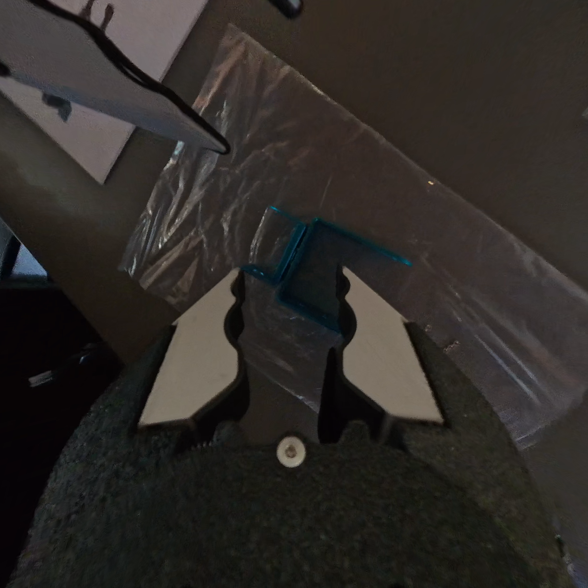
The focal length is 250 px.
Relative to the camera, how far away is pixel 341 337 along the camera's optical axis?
0.179 metres

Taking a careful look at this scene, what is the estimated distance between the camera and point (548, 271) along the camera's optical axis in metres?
0.149

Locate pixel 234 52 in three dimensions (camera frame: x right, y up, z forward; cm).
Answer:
(-3.6, 14.6, 14.9)

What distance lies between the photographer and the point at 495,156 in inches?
5.53

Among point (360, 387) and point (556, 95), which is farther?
point (556, 95)

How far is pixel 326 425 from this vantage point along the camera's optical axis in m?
0.197

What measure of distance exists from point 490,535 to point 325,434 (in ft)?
0.570

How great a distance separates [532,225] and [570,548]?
246 mm

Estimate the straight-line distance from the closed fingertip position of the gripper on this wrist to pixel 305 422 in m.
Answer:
0.129

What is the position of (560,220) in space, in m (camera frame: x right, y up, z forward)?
(0.153, 0.042, 0.142)

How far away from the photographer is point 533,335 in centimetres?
15.8

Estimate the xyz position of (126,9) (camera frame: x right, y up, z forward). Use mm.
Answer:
(-103, 175, 152)

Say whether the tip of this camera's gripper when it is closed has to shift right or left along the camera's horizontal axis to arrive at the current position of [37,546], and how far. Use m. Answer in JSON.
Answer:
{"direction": "left", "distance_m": 0.044}

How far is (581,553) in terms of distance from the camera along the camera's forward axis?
0.612ft

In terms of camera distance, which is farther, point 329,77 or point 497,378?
point 497,378

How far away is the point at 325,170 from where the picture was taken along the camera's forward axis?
0.156 metres

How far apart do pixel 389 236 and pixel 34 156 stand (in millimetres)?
264

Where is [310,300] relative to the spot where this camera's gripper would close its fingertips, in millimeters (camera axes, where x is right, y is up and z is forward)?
(13, -20, 24)

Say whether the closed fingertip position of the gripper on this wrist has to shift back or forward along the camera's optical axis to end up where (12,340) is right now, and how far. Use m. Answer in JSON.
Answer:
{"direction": "forward", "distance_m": 0.034}

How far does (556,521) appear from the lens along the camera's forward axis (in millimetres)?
184

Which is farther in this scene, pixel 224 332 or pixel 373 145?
pixel 373 145

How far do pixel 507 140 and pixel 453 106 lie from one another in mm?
36

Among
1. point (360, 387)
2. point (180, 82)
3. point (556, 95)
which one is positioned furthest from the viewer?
point (180, 82)

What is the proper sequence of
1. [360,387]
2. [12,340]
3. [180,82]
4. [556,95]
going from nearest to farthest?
1. [360,387]
2. [556,95]
3. [180,82]
4. [12,340]

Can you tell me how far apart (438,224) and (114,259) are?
9.23 inches

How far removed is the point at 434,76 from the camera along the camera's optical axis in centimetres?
13.6

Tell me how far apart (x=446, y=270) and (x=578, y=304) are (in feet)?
0.260
